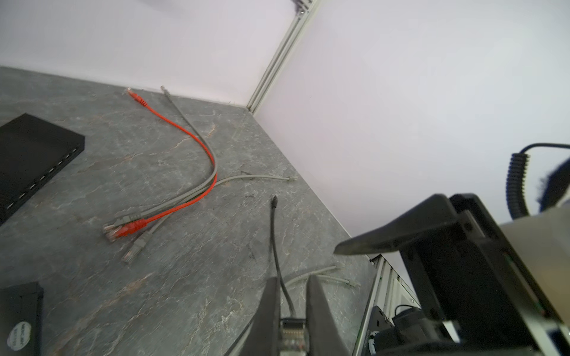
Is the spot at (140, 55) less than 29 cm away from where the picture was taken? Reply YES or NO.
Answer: NO.
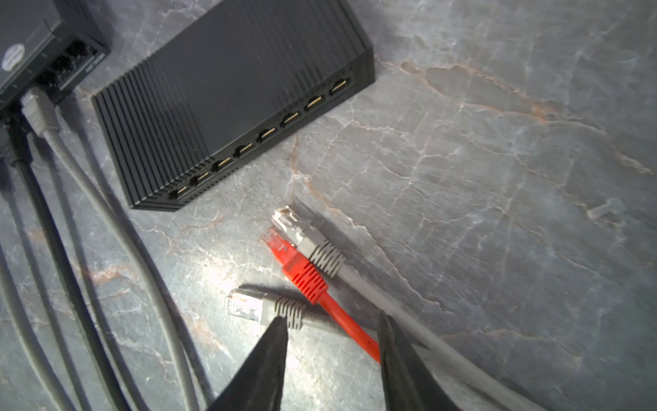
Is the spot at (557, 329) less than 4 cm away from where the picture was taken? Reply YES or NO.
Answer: NO.
